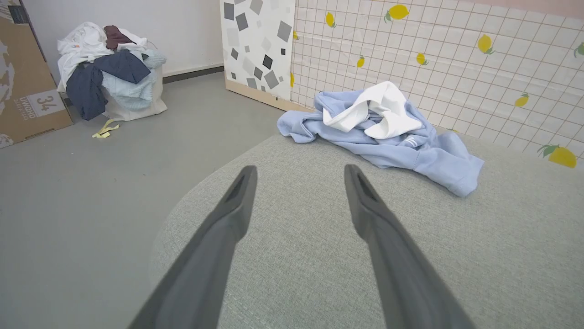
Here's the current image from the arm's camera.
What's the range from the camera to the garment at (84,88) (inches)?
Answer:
37.2 inches from the camera.
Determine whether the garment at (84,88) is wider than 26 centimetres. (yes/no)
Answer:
No.
